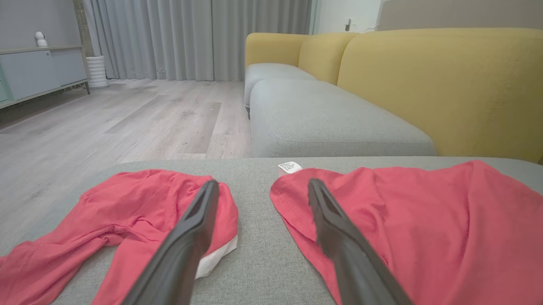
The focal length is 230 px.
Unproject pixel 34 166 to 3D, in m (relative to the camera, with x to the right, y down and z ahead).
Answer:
(-1.221, 0.067, 1.080)

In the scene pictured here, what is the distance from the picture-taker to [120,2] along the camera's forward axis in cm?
311.0

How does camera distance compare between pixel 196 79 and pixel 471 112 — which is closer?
pixel 471 112

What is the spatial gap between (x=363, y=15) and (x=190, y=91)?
2.043m

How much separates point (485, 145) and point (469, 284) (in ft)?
2.219

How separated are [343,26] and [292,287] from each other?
2.656 metres

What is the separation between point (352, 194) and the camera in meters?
0.341

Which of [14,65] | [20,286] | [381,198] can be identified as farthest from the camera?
[14,65]

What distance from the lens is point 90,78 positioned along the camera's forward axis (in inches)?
105.22

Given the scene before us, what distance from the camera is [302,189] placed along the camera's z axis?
1.024 feet

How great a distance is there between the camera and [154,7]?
3209 millimetres

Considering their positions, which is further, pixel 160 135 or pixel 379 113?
pixel 160 135

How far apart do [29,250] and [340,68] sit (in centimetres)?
177.1

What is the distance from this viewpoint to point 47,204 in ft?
2.717

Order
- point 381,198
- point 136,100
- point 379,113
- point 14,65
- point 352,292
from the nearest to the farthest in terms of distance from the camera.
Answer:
point 352,292
point 381,198
point 379,113
point 14,65
point 136,100

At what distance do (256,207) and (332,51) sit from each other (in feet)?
5.597

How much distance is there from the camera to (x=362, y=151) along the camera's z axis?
70.7cm

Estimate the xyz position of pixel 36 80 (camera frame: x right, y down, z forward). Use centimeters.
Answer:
(-197.0, -60.9, 179.0)

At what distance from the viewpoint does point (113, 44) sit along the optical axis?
3.296 meters

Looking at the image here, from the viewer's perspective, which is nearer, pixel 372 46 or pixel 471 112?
pixel 471 112

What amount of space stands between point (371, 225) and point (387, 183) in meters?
0.127

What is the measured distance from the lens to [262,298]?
0.205m

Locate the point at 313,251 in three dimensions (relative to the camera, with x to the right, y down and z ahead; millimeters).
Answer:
(47, 110, 250)
